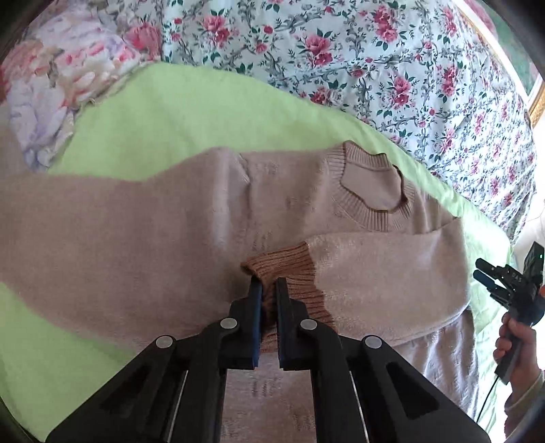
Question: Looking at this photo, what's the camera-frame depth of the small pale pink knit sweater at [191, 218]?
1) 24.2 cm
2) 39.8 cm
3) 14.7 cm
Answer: 3

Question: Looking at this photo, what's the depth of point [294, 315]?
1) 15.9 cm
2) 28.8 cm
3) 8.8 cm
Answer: 3

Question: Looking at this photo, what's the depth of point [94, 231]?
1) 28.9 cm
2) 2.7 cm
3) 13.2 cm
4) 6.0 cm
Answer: 3

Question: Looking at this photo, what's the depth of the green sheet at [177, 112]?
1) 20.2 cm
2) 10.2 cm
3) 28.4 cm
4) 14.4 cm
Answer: 1

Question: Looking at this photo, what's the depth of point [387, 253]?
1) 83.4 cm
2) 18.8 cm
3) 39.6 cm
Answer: 2

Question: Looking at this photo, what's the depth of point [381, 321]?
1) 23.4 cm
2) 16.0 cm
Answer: 2

